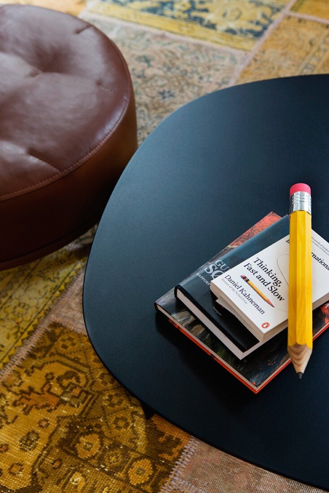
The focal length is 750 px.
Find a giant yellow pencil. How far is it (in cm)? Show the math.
Pixel: (300, 278)
Edges: (300, 183), (300, 377)
Size in the image = 377 - 183 = 194 px
Real size ≈ 31.1 cm
Distance = focal length * real size / size in the image = 750 * 31.1 / 194 = 120.2 cm
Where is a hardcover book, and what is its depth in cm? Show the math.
Pixel: (217, 270)
Edges: (211, 330), (273, 213)
Size in the image = sqrt((273 - 211)^2 + (330 - 213)^2) = 132 px
Real size ≈ 21.9 cm
Distance = focal length * real size / size in the image = 750 * 21.9 / 132 = 124.4 cm
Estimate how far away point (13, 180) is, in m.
1.592
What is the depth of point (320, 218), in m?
1.403
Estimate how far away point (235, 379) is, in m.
1.221
